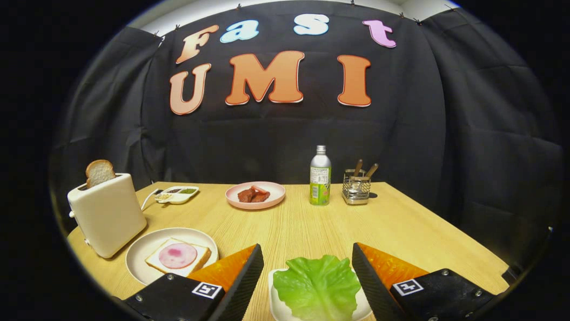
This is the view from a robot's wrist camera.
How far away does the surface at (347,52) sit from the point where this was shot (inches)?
25.8 inches
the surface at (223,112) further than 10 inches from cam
yes
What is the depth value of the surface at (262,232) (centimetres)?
37.3 centimetres
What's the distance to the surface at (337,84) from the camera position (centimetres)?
70.2 centimetres
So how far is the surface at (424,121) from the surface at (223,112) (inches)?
37.9 inches
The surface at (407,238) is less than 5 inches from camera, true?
no
